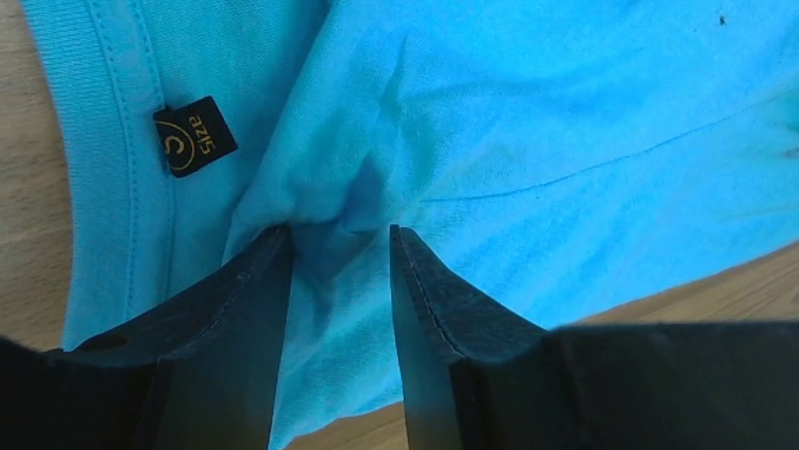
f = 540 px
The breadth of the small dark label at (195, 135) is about 1.5 cm.
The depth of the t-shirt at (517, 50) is 15.3 cm.
